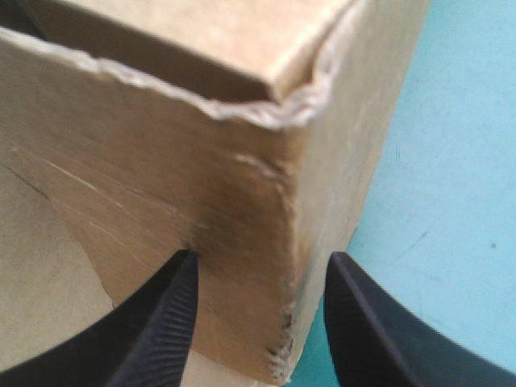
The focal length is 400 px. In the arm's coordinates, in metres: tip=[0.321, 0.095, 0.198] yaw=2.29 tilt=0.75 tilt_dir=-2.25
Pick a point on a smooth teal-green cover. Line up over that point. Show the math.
Smooth teal-green cover: pixel (434, 238)
Going straight down, the gripper lands at: (261, 279)
Gap right in the picture ≈ 0.085 m
Gap up in the picture ≈ 0.039 m
Picture right, in the arm's axes = (cos(yaw), sin(yaw)) = (cos(2.29), sin(2.29)) = (-0.659, 0.752)
Picture up, in the arm's axes = (-sin(yaw), cos(yaw)) = (-0.752, -0.659)
Move = gap right × picture right + gap up × picture up = 0.085 × (-0.659, 0.752) + 0.039 × (-0.752, -0.659) = (-0.085, 0.038) m
Goal = tip + move = (0.321, 0.095) + (-0.085, 0.038) = (0.236, 0.133) m
Distance to move = √((-0.085)² + 0.038²) = 0.093 m
Lined up before the move (within 0.02 m)? 0.093 ≥ 0.02, so no
